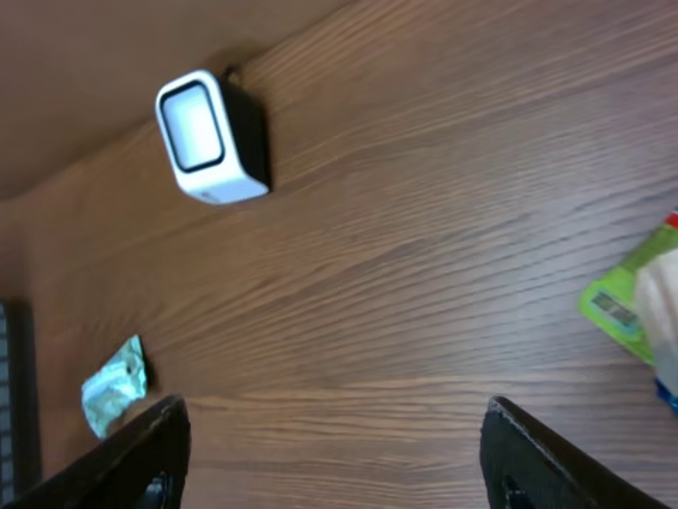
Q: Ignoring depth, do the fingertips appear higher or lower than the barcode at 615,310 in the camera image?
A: Lower.
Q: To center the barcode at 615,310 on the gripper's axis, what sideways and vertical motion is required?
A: 193 mm right; 95 mm down.
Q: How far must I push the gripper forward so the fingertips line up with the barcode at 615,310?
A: 198 mm.
